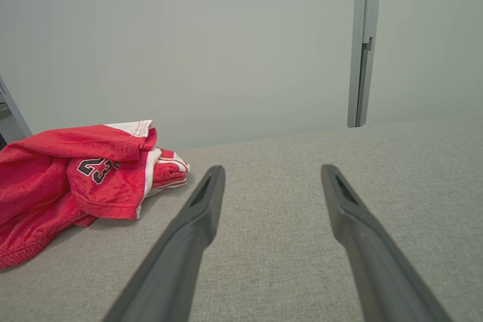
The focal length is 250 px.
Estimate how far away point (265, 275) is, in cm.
20.6
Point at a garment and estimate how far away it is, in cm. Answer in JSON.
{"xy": [73, 175], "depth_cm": 26.8}
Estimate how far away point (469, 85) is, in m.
0.751
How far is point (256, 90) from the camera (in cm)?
70.3
